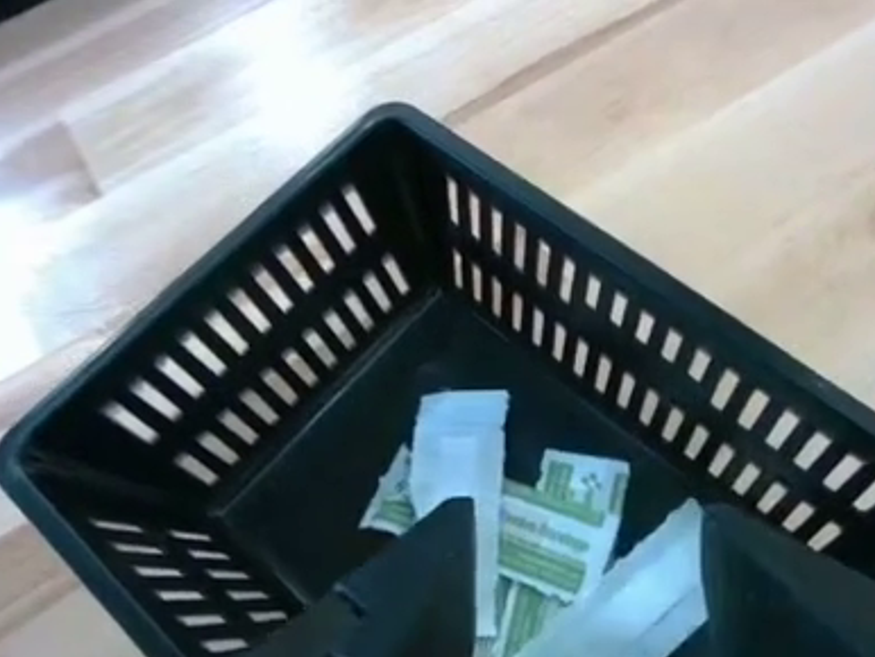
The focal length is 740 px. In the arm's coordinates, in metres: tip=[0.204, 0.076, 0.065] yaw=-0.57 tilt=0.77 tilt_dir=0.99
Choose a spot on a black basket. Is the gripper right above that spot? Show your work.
Black basket: pixel (252, 331)
Spot straight below the gripper: (573, 602)
Gap right in the image ≈ -0.073 m
Gap up in the image ≈ 0.057 m
Image right, in the arm's axes = (cos(yaw), sin(yaw)) = (cos(-0.57), sin(-0.57)) = (0.842, -0.540)
Image up, in the arm's axes = (-sin(yaw), cos(yaw)) = (0.540, 0.842)
Move = gap right × image right + gap up × image up = -0.073 × (0.842, -0.540) + 0.057 × (0.540, 0.842) = (-0.031, 0.087) m
Target = tip + move = (0.204, 0.076) + (-0.031, 0.087) = (0.173, 0.163) m
Distance to move = √((-0.031)² + 0.087²) = 0.092 m
Lined up (within 0.02 m)? 0.092 ≥ 0.02, so no
